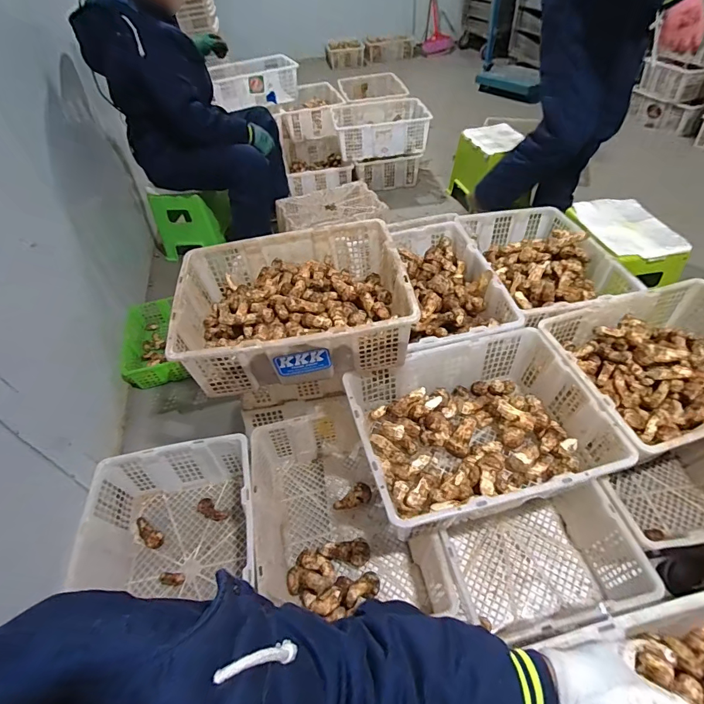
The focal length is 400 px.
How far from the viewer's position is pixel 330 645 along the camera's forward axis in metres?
0.35

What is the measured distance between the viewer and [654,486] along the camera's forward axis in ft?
3.36

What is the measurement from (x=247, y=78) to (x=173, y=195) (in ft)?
3.58

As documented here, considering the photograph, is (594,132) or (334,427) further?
(594,132)

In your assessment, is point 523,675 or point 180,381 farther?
point 180,381

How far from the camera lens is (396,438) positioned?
35.60 inches

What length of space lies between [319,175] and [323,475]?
174.3cm

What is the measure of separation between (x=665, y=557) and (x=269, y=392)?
0.98m

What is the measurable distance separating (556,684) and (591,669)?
4.2 centimetres

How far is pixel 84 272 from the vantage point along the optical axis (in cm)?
135.4

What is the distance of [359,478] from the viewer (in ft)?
3.44

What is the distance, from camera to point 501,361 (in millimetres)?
1012

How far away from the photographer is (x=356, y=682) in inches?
13.35

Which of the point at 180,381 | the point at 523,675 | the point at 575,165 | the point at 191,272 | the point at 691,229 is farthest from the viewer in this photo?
the point at 691,229

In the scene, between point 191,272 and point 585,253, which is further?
point 585,253

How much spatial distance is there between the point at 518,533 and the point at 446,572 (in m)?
0.29

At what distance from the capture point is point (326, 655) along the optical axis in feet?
1.12

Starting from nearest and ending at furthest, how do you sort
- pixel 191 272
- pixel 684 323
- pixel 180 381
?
pixel 191 272 → pixel 684 323 → pixel 180 381

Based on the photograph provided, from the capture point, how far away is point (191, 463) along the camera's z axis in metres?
1.04

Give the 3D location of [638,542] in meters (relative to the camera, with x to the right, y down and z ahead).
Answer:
(0.559, 0.371, 0.784)

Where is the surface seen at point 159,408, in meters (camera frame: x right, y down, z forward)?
(-0.620, 0.182, 1.290)

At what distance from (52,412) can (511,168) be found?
5.856 feet

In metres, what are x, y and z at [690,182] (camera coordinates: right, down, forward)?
(1.739, -0.872, 2.064)
